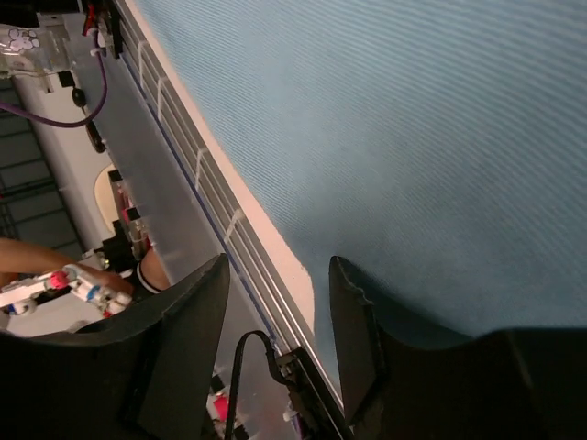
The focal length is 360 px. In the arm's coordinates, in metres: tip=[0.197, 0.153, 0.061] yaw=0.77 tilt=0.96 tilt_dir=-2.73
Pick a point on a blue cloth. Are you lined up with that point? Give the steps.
Blue cloth: at (406, 137)
Where the gripper would land if lowered straight down: (317, 247)
Gap right in the image ≈ 0.038 m
Gap up in the image ≈ 0.064 m
Image right, in the arm's axes = (cos(yaw), sin(yaw)) = (cos(0.77), sin(0.77)) = (0.718, 0.696)
Image up, in the arm's axes = (-sin(yaw), cos(yaw)) = (-0.696, 0.718)
Move = gap right × image right + gap up × image up = 0.038 × (0.718, 0.696) + 0.064 × (-0.696, 0.718) = (-0.017, 0.072) m
New position = tip + move = (0.197, 0.153) + (-0.017, 0.072) = (0.180, 0.225) m
Length of the move = √((-0.017)² + 0.072²) = 0.074 m
Lined up (within 0.02 m)? 0.074 ≥ 0.02, so no
